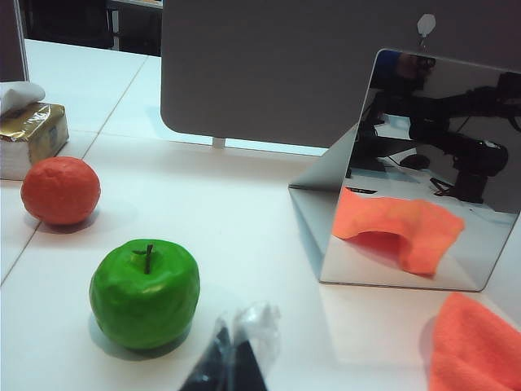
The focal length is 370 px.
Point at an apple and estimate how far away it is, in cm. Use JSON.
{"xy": [143, 291], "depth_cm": 25.5}
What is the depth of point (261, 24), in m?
0.567
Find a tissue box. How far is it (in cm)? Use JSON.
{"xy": [33, 132], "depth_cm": 46.3}
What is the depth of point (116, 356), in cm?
28.2
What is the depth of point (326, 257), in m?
0.376
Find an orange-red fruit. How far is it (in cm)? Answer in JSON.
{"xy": [60, 187], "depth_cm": 36.6}
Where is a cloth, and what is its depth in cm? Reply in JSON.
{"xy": [426, 227], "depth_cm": 36.9}
